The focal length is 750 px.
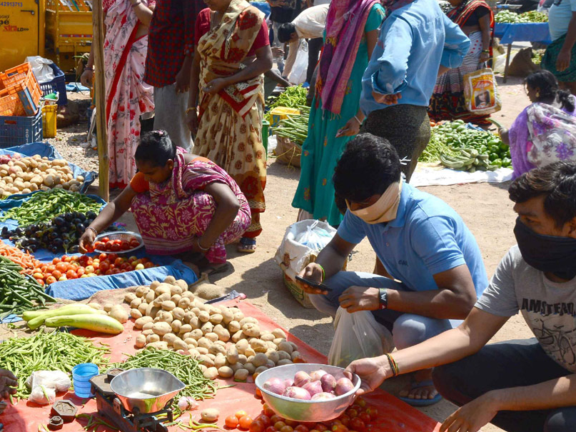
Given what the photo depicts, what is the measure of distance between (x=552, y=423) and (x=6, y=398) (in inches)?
85.6

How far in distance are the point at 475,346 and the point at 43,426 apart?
6.11 feet

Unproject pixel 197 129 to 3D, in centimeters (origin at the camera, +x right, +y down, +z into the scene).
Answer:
(-72, -68, 587)

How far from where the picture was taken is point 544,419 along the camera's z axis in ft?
9.58

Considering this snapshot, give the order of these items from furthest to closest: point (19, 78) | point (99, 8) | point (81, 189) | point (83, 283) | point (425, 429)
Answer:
point (19, 78), point (81, 189), point (99, 8), point (83, 283), point (425, 429)

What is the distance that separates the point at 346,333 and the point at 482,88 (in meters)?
5.82

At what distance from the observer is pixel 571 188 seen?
261 centimetres

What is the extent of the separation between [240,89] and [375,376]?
9.74 feet

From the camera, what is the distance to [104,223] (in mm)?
5151

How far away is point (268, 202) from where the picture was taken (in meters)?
7.14

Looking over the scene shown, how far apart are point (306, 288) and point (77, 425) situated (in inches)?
50.2

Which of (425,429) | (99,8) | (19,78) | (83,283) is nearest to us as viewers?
(425,429)

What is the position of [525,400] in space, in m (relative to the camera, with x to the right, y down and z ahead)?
(0.85, 0.66, 2.73)

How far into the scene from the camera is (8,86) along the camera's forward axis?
8.10 m

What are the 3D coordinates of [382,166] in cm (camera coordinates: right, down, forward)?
(41, -21, 327)

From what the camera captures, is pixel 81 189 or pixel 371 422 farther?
pixel 81 189

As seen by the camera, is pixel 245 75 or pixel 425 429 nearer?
pixel 425 429

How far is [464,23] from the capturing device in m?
8.36

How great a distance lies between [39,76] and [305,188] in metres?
5.65

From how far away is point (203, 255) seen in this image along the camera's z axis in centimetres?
511

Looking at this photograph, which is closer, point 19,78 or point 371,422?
point 371,422

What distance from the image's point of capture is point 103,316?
4.15m

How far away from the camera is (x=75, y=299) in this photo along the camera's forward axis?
4.59 meters
